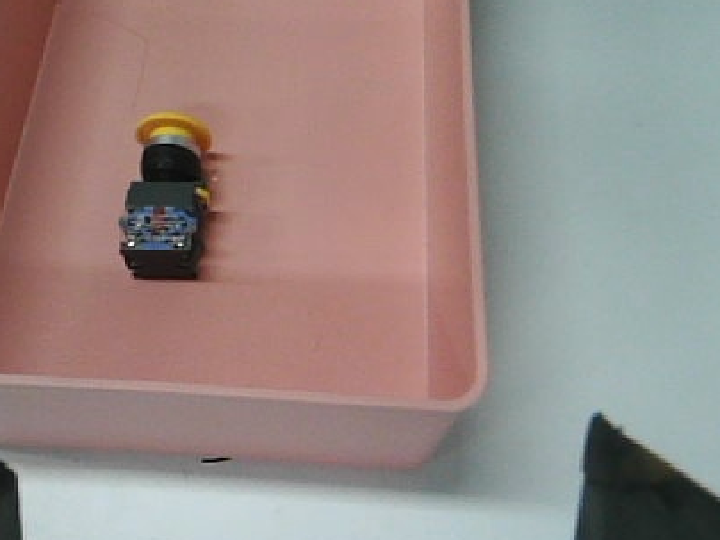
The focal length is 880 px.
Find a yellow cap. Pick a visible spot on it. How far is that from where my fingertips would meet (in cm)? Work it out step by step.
Where the fingertips would meet: pixel (296, 512), depth: about 11.7 cm
Yellow cap: pixel (163, 123), depth: about 43.5 cm
Forward = object depth - fingertip depth = 43.5 - 11.7 = 31.8 cm
Right of the fingertips: about -5.8 cm
Down from the fingertips: about -10.5 cm
Distance = sqrt(forward^2 + right^2 + down^2) = sqrt(31.8^2 + (-5.8)^2 + (-10.5)^2) = 34.0 cm
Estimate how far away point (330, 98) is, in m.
0.479
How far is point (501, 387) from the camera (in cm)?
39.5
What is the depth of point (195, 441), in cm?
35.9
